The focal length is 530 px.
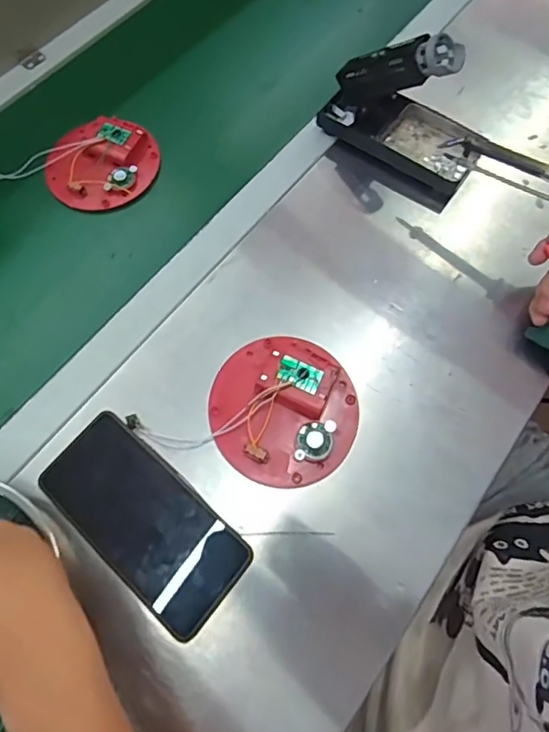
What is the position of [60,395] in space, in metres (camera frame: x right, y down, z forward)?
(-0.191, 0.023, 0.469)

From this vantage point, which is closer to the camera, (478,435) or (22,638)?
(22,638)

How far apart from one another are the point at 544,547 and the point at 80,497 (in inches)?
14.64

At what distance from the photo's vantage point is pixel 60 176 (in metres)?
0.541

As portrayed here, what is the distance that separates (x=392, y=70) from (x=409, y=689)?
1.740 ft

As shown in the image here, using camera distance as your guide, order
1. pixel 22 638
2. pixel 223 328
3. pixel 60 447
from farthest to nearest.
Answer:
pixel 223 328
pixel 60 447
pixel 22 638

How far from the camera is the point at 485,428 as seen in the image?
46.1 centimetres

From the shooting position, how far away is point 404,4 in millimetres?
1054

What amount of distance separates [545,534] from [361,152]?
0.393 metres

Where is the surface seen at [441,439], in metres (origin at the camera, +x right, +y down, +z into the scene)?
(0.134, 0.054, 0.458)

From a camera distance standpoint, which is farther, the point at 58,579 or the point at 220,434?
the point at 220,434

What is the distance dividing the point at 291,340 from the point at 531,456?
292mm

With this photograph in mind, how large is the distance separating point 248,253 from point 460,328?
0.209m

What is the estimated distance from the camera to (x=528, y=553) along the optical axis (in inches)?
18.36

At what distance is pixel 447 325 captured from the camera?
0.499 meters

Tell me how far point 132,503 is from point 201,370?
12.1 cm

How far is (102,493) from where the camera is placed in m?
0.428

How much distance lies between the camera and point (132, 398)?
457 millimetres

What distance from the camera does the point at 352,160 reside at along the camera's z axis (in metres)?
0.569

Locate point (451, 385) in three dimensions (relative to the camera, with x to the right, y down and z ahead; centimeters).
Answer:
(15.0, 1.2, 47.4)

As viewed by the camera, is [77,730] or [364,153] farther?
[364,153]

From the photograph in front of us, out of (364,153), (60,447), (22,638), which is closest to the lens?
(22,638)

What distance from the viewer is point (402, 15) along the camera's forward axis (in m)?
1.079
